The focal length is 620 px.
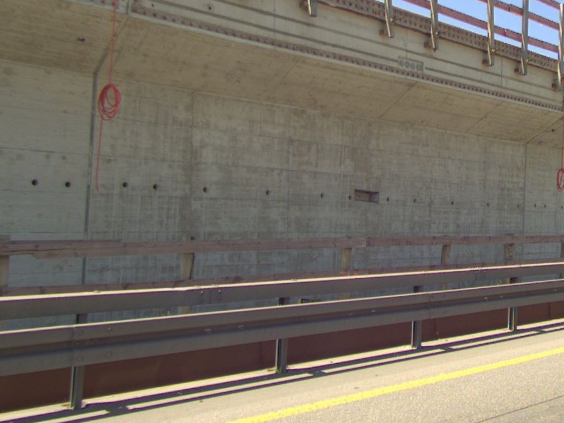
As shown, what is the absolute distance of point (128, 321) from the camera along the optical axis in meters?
8.91

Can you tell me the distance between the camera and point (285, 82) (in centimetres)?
989

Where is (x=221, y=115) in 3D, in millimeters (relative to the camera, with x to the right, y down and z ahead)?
(-903, -1431, 9736)

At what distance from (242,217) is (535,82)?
7125 mm

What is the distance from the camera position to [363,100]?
10.9 metres

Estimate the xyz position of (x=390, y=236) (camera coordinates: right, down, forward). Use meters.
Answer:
(2.09, 0.46, 11.70)

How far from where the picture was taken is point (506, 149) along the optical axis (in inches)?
538

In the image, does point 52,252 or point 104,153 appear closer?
point 52,252

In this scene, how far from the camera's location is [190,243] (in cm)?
777

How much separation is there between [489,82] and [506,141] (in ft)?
7.73

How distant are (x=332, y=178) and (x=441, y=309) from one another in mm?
4205

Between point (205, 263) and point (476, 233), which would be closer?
point (205, 263)

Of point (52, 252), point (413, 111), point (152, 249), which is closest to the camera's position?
point (52, 252)

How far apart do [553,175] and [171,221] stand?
10.0 m

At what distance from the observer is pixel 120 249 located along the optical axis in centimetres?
732

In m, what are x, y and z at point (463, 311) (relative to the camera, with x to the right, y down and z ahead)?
(2.25, 1.20, 7.47)

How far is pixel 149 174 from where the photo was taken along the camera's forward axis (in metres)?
9.10

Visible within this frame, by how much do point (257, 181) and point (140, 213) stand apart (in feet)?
6.45

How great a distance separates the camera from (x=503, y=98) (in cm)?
1209

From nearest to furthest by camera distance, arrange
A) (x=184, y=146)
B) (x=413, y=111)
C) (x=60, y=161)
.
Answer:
1. (x=60, y=161)
2. (x=184, y=146)
3. (x=413, y=111)

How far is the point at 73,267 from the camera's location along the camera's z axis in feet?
28.1

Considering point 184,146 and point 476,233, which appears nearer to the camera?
point 184,146

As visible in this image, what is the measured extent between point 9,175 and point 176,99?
2.46 metres
